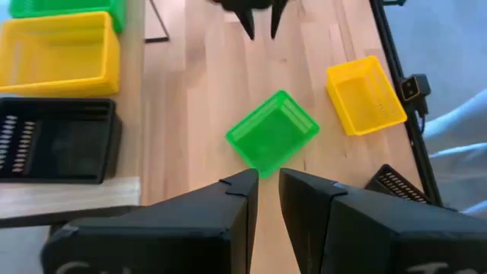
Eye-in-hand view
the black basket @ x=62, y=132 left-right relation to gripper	left
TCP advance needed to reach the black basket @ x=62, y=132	249 millimetres
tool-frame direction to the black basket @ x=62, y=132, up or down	down
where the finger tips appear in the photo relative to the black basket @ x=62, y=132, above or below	below
